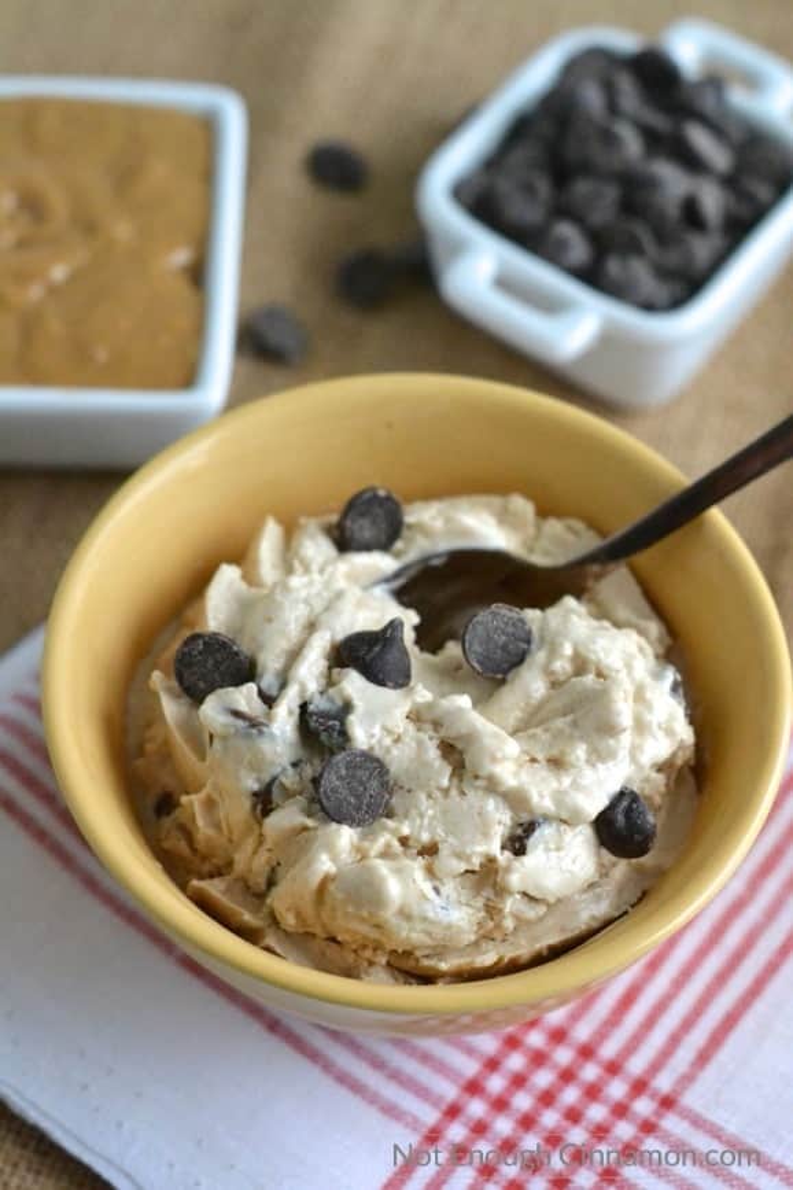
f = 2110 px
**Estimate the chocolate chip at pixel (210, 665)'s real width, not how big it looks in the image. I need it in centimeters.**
Maybe 1.1 centimeters.

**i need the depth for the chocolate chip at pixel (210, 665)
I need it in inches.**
11.8 inches, roughly.

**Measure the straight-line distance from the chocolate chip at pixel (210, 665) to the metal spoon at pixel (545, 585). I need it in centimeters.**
Around 5.7 centimeters.

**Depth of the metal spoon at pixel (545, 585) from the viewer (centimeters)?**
It's 32.5 centimeters away.

